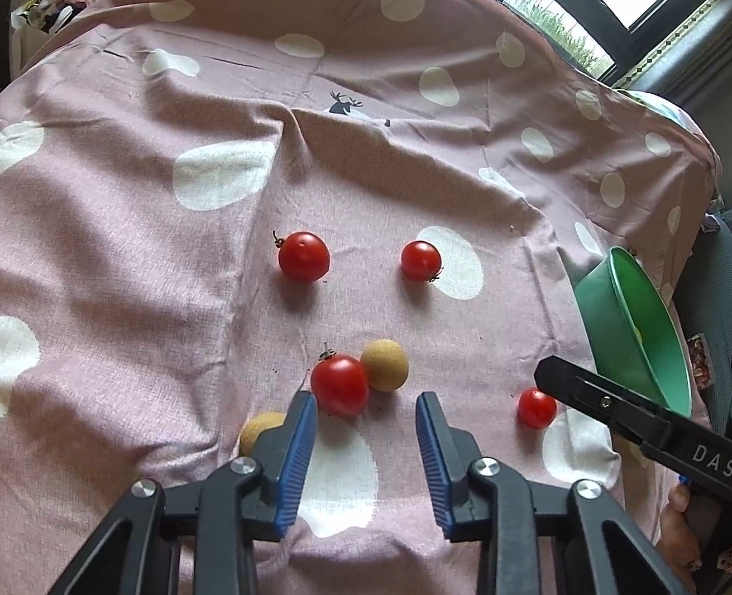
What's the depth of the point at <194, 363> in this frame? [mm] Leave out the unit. 124
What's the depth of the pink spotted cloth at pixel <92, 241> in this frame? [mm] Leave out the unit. 135
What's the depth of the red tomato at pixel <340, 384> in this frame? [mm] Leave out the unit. 155
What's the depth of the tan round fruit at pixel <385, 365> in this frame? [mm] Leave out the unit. 174
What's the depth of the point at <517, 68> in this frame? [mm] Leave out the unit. 451
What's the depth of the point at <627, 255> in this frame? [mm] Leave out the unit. 310
